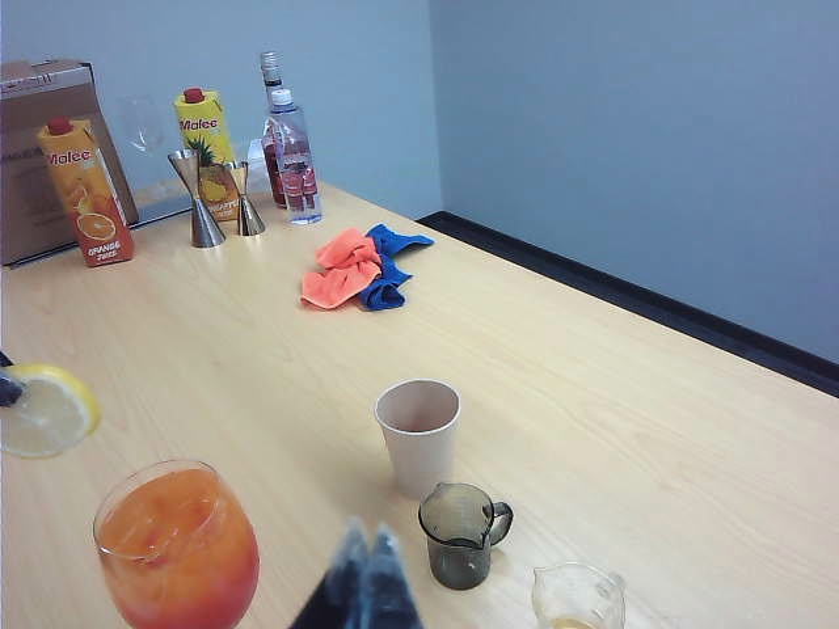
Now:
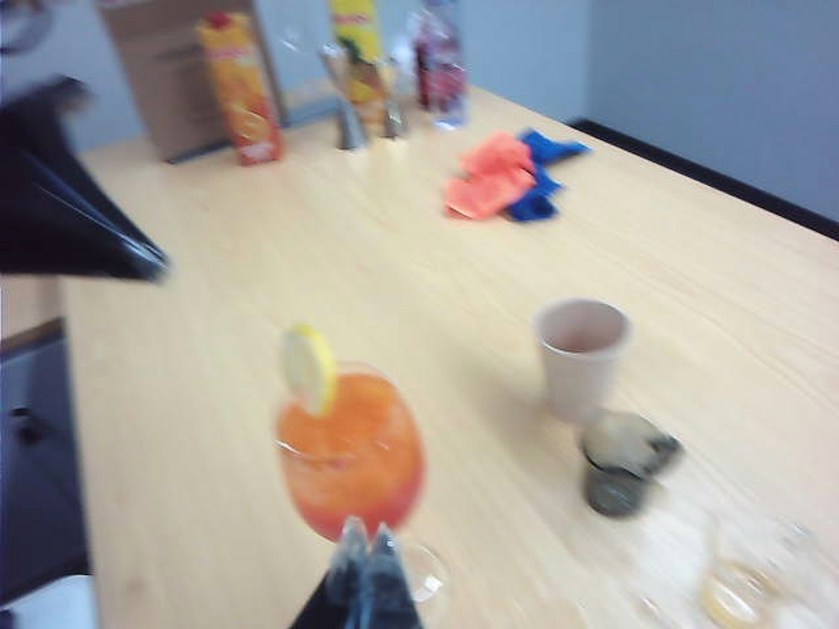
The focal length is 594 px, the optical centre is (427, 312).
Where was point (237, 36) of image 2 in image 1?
[80, 140]
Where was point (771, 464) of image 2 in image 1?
[592, 517]
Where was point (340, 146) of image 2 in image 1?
[194, 244]
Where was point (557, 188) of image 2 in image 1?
[405, 278]
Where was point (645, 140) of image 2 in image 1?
[496, 229]
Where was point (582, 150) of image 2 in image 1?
[427, 243]
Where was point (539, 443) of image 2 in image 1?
[389, 523]
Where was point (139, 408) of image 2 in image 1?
out of view
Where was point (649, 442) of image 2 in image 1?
[484, 510]
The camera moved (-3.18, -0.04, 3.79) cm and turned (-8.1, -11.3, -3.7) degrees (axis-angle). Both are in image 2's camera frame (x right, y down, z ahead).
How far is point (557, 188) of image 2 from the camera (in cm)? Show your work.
Same point in image 1: (405, 278)
Lens distortion: small
Corrected for the turn = (405, 278) rotated by (8.1, 11.3, 3.7) degrees = (529, 194)
Parallax in x = 529 − 557 = -28 px
Pixels from centre = 529 − 427 = 102 px
Depth = (focal length × move right − pixels from centre × move ahead) ÷ parallax = (594 × (-3.18) − 102 × 3.79) ÷ (-28) = (-1888.92 − 386.58) ÷ (-28) = -2275.5 ÷ (-28) = 81.3 cm
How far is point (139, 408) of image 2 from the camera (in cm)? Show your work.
Same point in image 1: out of view, so can't triangulate
Depth by eye ≈ 61.3 cm
